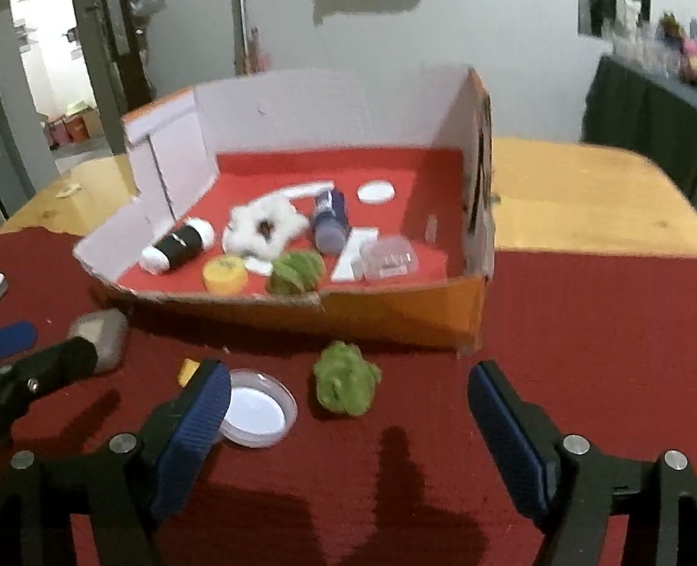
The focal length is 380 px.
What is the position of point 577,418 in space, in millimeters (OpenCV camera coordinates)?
(121, 72, 165)

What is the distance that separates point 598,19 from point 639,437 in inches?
49.56

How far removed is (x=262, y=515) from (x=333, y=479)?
0.04 m

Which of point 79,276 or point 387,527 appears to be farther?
point 79,276

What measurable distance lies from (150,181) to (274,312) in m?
0.19

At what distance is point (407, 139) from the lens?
0.32m

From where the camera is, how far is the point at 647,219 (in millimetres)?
284

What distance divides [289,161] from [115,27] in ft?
2.50

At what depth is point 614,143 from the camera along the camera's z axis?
903 millimetres

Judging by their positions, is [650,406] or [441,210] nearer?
[650,406]

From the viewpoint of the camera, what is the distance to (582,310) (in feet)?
0.73

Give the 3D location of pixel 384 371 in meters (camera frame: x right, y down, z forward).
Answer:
(0.020, 0.050, 0.211)

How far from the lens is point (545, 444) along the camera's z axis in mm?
72

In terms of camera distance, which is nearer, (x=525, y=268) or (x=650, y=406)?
(x=650, y=406)

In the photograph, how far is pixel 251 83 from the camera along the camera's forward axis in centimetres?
31.0

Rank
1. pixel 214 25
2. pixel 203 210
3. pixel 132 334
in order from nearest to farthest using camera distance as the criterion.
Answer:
1. pixel 132 334
2. pixel 203 210
3. pixel 214 25

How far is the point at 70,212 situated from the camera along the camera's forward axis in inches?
16.47

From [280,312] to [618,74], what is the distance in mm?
1181

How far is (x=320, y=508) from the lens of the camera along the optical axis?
15.3 cm

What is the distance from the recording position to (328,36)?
3.424 ft

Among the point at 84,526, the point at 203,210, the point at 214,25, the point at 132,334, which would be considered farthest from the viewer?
the point at 214,25

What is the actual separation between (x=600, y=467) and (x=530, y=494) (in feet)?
0.05

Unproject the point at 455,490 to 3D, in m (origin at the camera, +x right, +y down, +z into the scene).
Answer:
(0.049, 0.096, 0.152)
